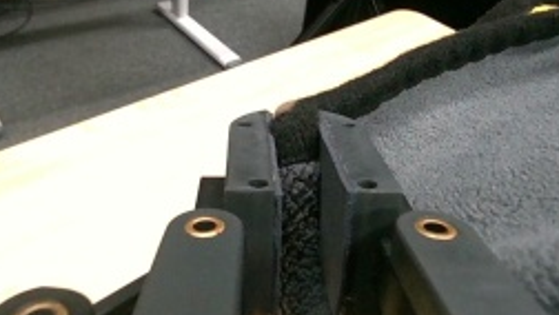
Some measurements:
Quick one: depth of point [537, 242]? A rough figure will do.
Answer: 85 mm
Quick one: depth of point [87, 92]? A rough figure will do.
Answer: 1337 mm
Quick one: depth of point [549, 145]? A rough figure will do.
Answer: 108 mm
